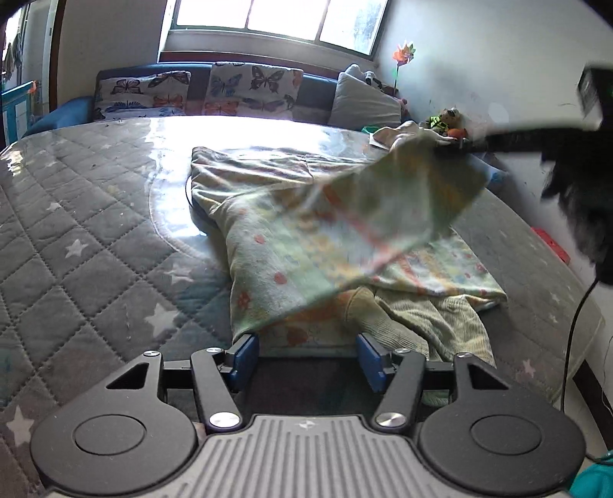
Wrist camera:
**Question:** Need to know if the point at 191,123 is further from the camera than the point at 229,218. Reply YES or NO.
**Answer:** YES

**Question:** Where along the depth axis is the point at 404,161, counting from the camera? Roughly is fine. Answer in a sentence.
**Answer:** The camera is 233 millimeters from the point at 404,161.

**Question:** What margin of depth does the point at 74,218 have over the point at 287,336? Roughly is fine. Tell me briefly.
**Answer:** Around 41 millimeters, I think.

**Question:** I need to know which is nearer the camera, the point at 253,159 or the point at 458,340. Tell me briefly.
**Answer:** The point at 458,340, by the look of it.

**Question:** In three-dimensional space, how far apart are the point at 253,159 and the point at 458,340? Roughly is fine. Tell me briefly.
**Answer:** Looks like 349 millimeters.

